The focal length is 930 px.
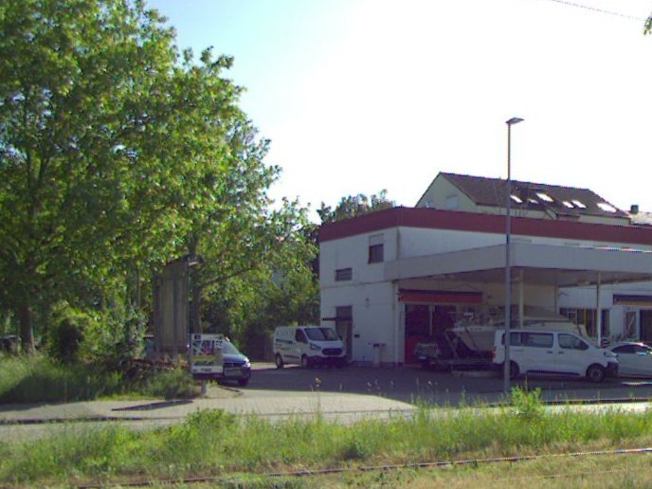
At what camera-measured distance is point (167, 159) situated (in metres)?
34.5

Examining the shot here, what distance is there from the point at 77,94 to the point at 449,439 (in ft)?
64.3

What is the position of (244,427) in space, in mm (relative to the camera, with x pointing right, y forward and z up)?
(-1040, 11807, -2242)

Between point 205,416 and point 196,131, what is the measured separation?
21899 millimetres

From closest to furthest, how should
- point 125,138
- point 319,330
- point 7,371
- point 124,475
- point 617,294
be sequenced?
point 124,475 → point 7,371 → point 125,138 → point 319,330 → point 617,294

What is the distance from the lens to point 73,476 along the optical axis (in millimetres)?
9038

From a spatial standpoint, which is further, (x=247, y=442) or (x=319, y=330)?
(x=319, y=330)

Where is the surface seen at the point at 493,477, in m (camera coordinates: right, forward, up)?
(1.54, 8.36, -2.05)

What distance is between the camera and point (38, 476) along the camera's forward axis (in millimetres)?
8739

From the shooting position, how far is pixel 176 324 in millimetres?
29200

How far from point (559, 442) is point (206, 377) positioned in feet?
59.6

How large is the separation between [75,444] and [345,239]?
38.0 m

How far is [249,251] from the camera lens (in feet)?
240

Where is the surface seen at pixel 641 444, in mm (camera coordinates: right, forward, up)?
(3900, 11181, -2371)

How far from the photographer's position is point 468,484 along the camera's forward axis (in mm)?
8101

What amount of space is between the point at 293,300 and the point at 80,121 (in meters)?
26.9

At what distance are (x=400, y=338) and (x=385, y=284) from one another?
8.67ft

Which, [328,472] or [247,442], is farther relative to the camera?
[247,442]

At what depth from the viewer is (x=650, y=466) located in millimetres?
9185

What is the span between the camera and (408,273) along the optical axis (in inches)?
1734

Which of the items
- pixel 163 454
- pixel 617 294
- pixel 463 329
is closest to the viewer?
pixel 163 454

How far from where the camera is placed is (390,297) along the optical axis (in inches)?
1727
